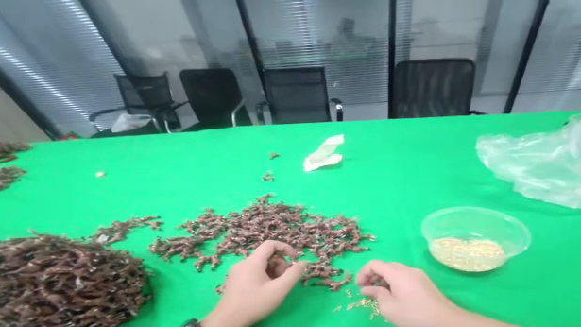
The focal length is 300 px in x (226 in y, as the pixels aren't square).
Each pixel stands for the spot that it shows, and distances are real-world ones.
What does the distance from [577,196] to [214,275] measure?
2.077 ft

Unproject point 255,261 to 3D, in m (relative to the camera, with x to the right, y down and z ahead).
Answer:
(-0.043, 0.149, 0.338)

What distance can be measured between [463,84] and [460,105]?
0.143 meters

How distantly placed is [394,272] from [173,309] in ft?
0.971

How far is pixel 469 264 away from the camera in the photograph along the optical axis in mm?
340

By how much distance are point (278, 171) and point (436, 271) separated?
528 mm

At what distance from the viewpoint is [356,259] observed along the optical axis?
40.7 cm

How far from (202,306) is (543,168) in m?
0.618

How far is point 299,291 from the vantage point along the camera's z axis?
0.363 metres

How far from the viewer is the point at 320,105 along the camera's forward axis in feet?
8.593

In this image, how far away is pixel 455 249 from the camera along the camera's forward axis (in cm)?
37.2

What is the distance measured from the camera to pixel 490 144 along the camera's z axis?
1.839 ft

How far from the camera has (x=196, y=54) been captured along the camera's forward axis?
4.379 m

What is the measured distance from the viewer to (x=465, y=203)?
0.526 m

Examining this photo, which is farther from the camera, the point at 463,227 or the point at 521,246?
the point at 463,227

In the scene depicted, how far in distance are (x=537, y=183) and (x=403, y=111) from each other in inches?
50.68

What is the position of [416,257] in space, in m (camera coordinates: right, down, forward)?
(0.180, 0.174, 0.383)

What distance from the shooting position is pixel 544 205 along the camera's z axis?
45.4 centimetres

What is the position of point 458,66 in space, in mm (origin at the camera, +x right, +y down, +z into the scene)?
(878, -666, 1647)
